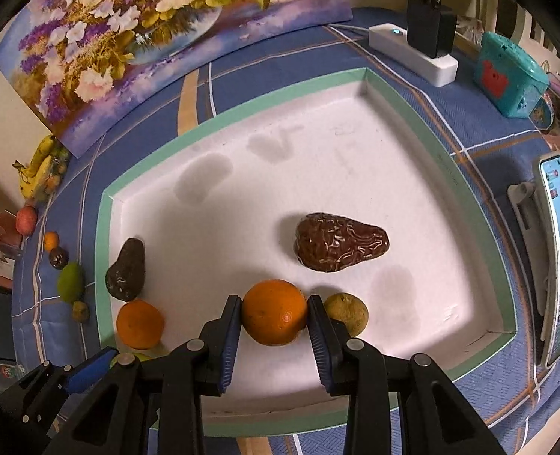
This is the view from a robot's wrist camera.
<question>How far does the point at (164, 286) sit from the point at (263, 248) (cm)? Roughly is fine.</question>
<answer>The distance is about 9 centimeters.</answer>
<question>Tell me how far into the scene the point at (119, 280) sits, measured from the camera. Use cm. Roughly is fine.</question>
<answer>About 14 centimeters.</answer>
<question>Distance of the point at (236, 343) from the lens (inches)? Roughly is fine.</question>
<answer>Approximately 4 inches.</answer>
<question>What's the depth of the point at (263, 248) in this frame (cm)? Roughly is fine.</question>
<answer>Somewhere near 15 centimeters.</answer>
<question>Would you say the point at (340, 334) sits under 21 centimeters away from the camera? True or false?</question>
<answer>true</answer>
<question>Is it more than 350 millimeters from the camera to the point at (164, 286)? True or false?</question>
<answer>false</answer>
